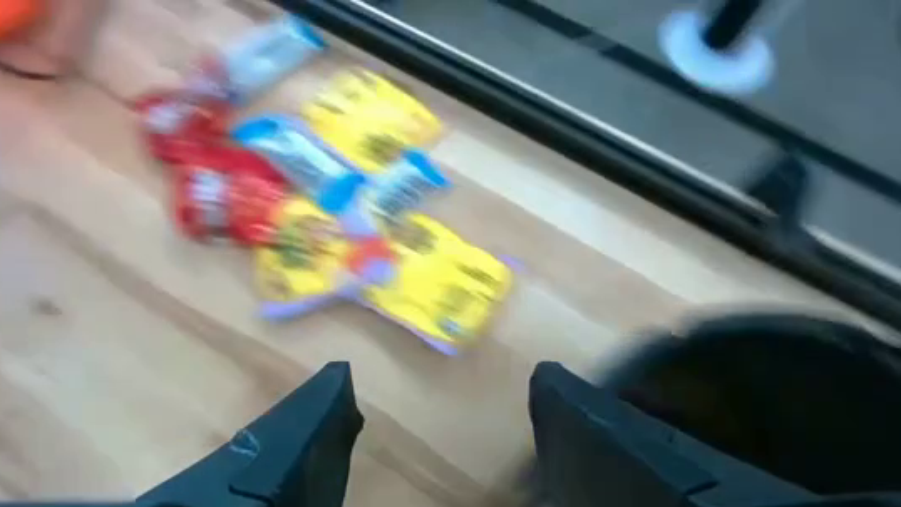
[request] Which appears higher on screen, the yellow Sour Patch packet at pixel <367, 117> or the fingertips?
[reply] The yellow Sour Patch packet at pixel <367, 117>
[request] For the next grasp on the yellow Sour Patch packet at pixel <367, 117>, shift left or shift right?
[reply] Left
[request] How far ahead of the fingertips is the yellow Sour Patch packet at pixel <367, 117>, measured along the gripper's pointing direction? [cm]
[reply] 29.4 cm
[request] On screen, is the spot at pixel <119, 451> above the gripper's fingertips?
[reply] No
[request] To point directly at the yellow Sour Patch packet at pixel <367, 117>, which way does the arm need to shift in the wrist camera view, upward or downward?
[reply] Up
